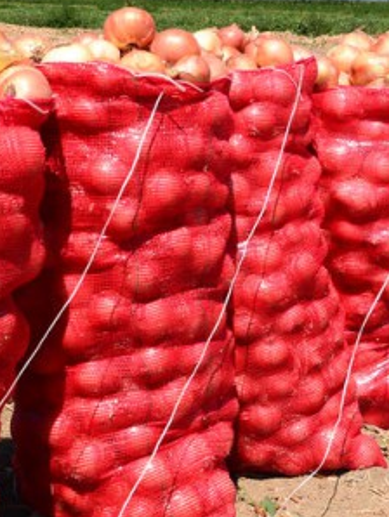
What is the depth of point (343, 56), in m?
3.35
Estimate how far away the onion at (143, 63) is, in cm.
242.8
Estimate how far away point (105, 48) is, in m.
2.52
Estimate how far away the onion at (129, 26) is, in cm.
258.0
